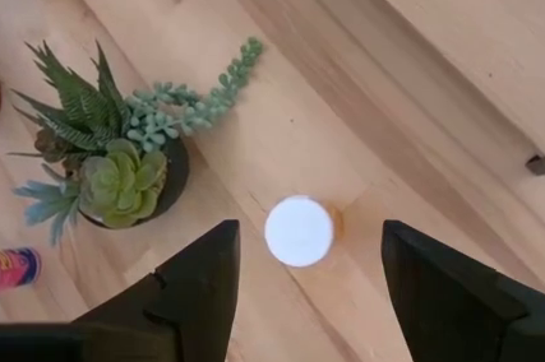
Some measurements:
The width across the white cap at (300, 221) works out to 4.4 cm.
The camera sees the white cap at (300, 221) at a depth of 26.9 cm.
